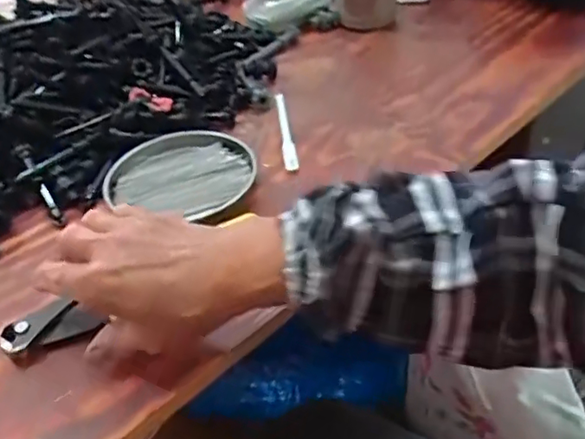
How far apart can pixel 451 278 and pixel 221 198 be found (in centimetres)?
26.0

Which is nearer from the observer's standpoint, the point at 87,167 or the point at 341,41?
the point at 87,167

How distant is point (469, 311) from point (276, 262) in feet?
0.348

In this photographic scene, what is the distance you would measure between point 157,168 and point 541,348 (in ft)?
1.201

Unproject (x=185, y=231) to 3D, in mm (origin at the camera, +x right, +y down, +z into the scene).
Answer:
(-65, 7, 343)

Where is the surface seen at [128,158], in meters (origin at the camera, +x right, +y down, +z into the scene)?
(-0.155, -0.057, 0.535)

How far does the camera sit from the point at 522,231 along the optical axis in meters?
0.287

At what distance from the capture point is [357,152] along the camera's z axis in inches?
21.43

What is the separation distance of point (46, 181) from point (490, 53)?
0.507 m

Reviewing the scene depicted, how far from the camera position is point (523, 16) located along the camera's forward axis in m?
0.706

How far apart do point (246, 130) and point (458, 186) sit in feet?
1.047

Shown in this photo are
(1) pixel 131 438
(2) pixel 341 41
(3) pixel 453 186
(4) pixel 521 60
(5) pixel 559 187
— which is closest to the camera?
(5) pixel 559 187

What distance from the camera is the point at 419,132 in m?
0.557

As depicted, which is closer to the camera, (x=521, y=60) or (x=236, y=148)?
(x=236, y=148)

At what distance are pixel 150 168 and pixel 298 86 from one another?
20.6 cm

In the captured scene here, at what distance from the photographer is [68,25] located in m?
0.630

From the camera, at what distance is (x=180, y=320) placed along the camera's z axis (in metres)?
0.317

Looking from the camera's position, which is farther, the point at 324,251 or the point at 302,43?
the point at 302,43

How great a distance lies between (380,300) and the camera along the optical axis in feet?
1.002

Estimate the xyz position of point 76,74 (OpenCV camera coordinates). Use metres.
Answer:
(-0.220, -0.148, 0.580)

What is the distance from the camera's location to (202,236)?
0.337 metres

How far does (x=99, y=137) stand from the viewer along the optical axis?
0.549 meters

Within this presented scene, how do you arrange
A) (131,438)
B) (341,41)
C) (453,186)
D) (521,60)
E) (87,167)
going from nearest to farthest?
(453,186), (131,438), (87,167), (521,60), (341,41)
